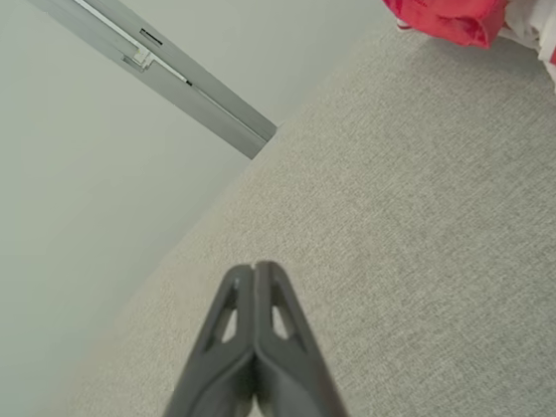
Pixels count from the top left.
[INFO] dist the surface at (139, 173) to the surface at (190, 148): 9.7 centimeters.
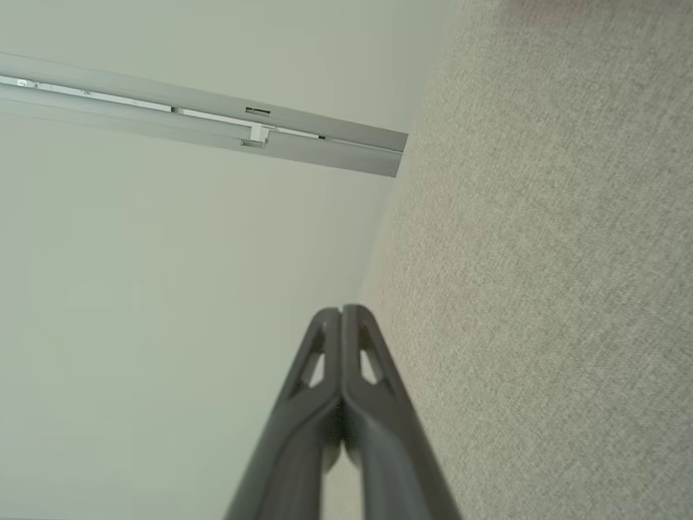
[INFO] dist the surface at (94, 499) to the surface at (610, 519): 112.2 centimeters.
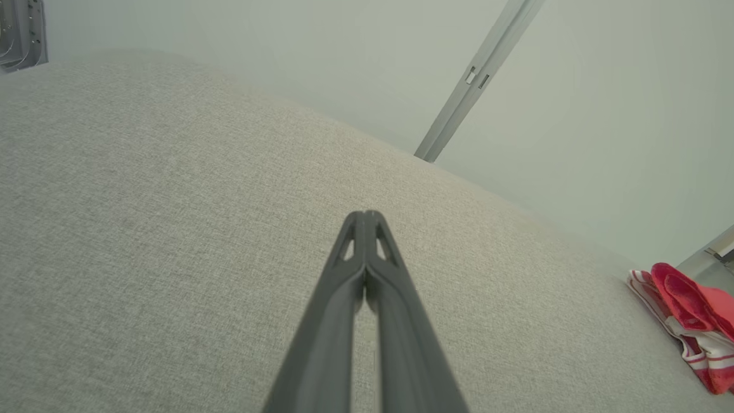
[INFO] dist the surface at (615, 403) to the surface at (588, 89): 74.6 centimeters.
